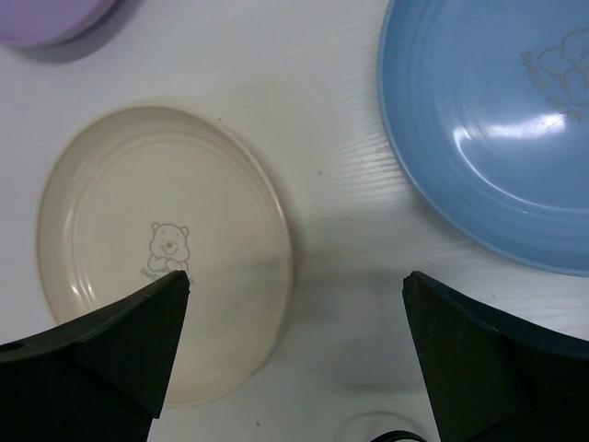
Q1. Checking: how far is point 450,232 from my camera right now?
A1. 20.0 cm

Q2. Which is nearer to the camera, would you say: point 496,268 or point 106,105?
A2. point 496,268

Q3. Which is at a greater distance from the camera, point 498,87 or point 256,122?
A3. point 256,122

